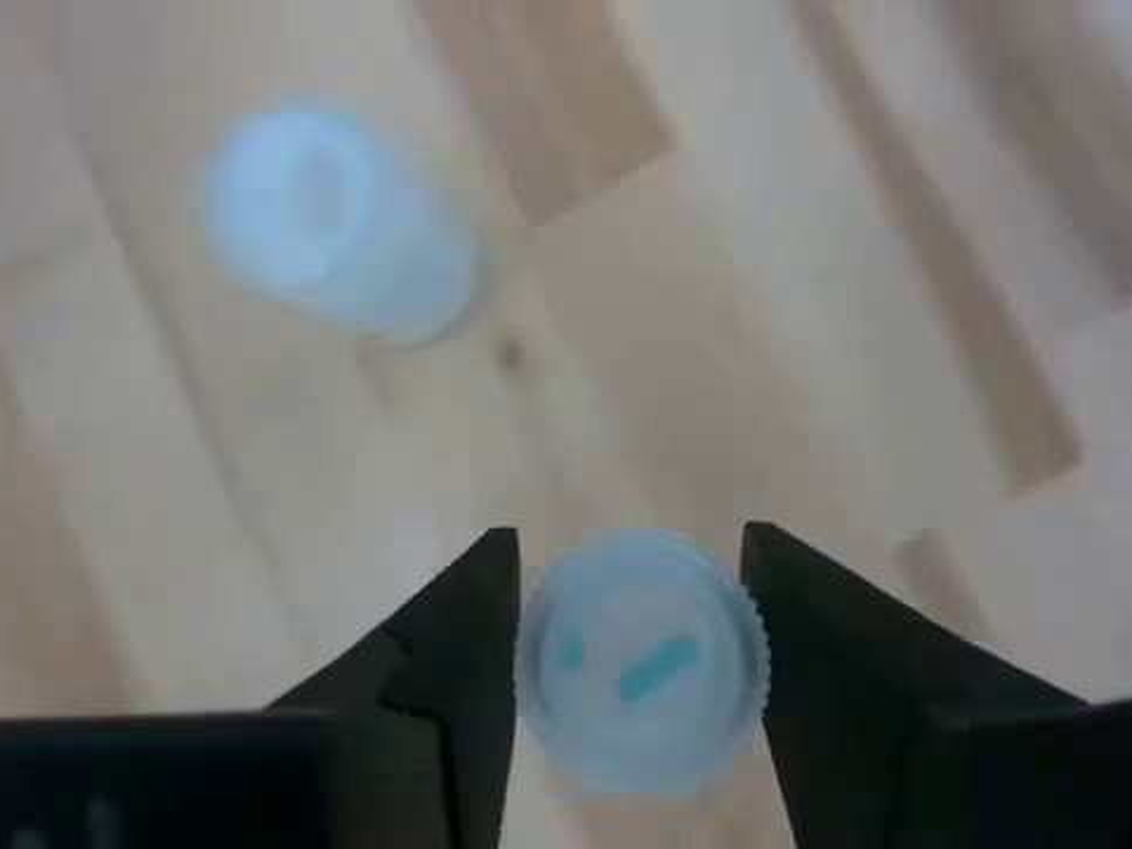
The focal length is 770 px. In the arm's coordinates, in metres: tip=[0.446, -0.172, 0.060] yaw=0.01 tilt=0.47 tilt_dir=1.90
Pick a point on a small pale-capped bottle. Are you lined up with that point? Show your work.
Small pale-capped bottle: pixel (640, 661)
Where the gripper would land: (622, 568)
Gap right in the image ≈ 0.003 m
Gap up in the image ≈ -0.010 m
Image right, in the arm's axes = (cos(yaw), sin(yaw)) = (cos(0.01), sin(0.01)) = (1.000, 0.010)
Image up, in the arm's axes = (-sin(yaw), cos(yaw)) = (-0.010, 1.000)
Move = gap right × image right + gap up × image up = 0.003 × (1.000, 0.010) + (-0.010) × (-0.010, 1.000) = (0.003, -0.010) m
Goal = tip + move = (0.446, -0.172) + (0.003, -0.010) = (0.449, -0.182) m
Length of the move = √(0.003² + (-0.010)²) = 0.010 m
Lined up (within 0.02 m)? 0.010 < 0.02, so yes
